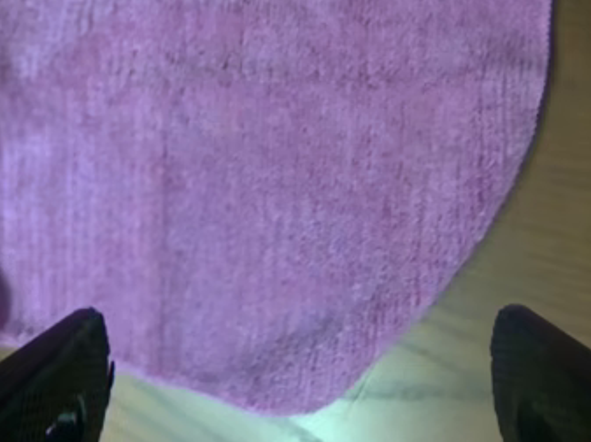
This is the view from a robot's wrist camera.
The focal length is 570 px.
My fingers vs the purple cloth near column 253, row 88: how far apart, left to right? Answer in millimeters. 20 mm left
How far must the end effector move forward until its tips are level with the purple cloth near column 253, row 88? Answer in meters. around 0.185 m
